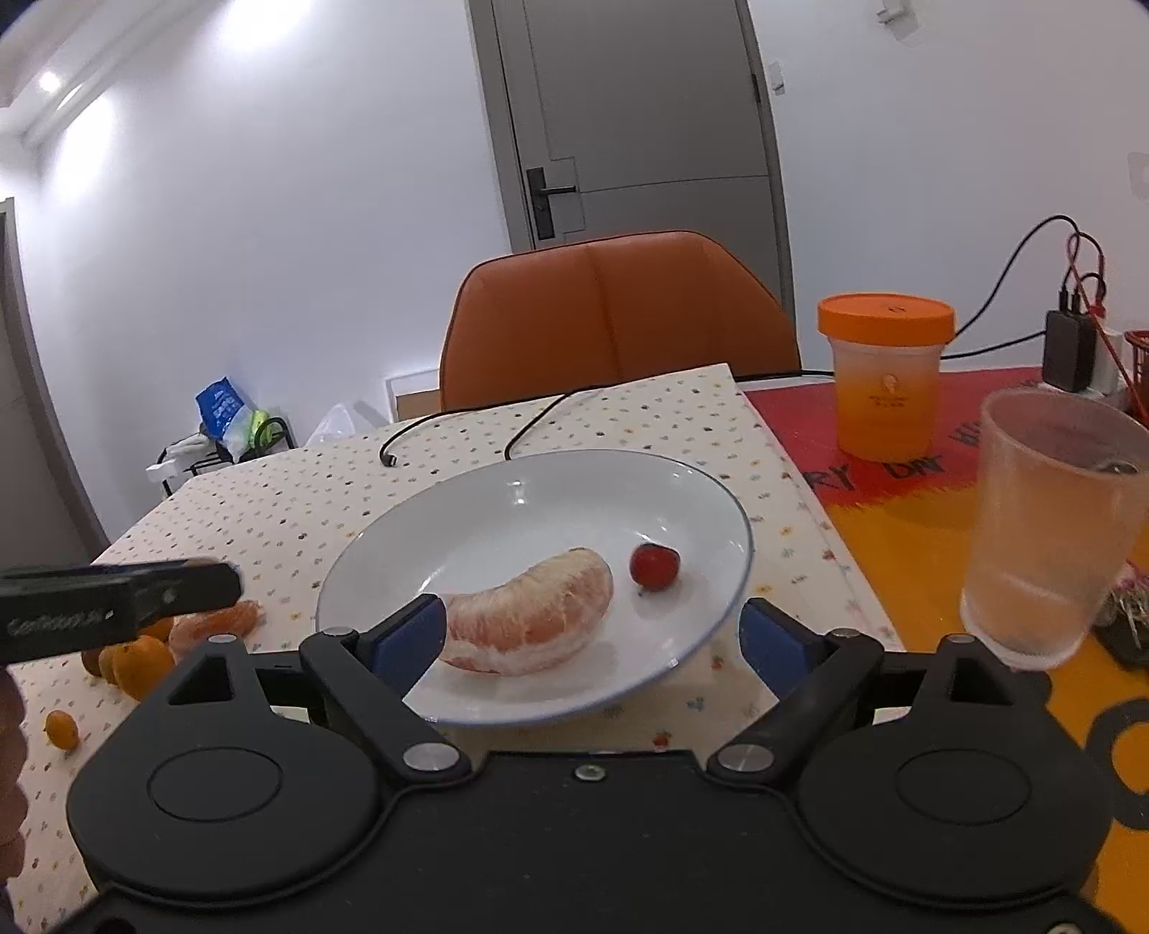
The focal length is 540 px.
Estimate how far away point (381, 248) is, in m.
1.576
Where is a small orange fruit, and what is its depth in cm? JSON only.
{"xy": [145, 659], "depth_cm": 21.0}
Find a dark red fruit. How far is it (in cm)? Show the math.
Position in the image: (652, 562)
Endpoints: (630, 561), (678, 573)
Size in the image = sqrt((678 - 630)^2 + (573 - 561)^2) = 49 px
Physical size ≈ 2.3 cm
Depth = focal length * physical size / size in the image = 540 * 2.3 / 49 = 25.3 cm
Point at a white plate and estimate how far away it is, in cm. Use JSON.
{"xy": [480, 526], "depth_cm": 31.3}
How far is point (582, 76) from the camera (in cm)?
132.9
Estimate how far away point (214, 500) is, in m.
0.486
